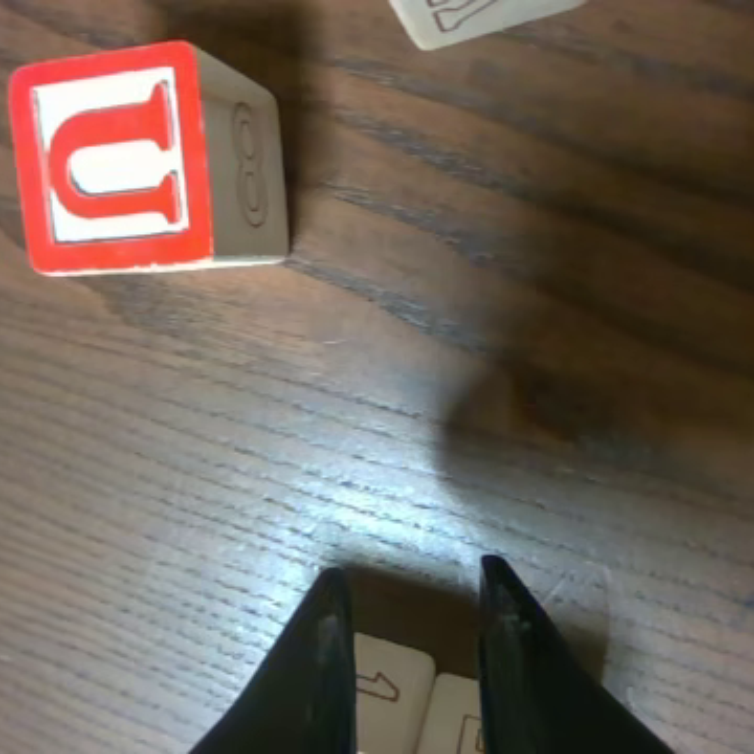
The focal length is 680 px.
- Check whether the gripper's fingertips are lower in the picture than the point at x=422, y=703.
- no
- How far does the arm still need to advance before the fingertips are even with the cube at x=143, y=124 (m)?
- 0.028 m
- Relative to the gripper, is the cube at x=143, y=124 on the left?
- yes
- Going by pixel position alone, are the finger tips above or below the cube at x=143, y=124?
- below
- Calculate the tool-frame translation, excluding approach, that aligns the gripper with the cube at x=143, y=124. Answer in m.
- left by 0.035 m, then up by 0.064 m
